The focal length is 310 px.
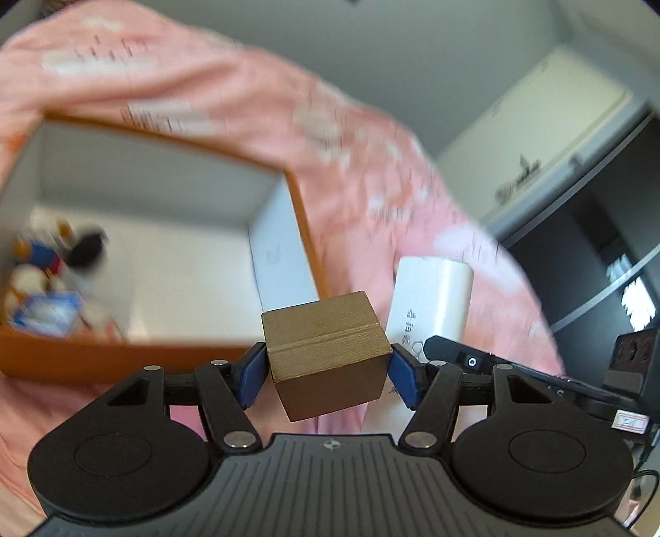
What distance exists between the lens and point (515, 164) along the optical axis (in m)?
1.867

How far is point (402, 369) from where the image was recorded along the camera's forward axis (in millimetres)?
119

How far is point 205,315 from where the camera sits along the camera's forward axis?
0.306 meters

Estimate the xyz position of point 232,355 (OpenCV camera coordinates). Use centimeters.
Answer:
(-6.7, 5.4, 19.6)

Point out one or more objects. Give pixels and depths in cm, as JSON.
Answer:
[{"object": "orange box", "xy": [304, 231], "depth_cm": 31.2}, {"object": "gold-brown block", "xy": [326, 351], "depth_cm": 13.2}]

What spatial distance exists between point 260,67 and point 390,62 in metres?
1.698

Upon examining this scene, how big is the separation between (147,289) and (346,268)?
9.07 inches

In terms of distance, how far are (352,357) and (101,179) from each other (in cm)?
31.7

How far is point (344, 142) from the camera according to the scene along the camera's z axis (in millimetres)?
754

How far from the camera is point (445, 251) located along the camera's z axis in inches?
19.38

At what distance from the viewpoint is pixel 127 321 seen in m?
0.243

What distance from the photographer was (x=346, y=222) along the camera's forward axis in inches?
22.06

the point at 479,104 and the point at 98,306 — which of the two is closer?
the point at 98,306

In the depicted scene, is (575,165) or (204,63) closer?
(204,63)

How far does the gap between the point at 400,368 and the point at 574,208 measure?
7.439ft

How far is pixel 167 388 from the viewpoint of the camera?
82mm

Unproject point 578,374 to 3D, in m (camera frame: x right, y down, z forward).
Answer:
(1.633, 0.653, 1.454)

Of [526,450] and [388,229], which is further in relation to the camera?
[388,229]
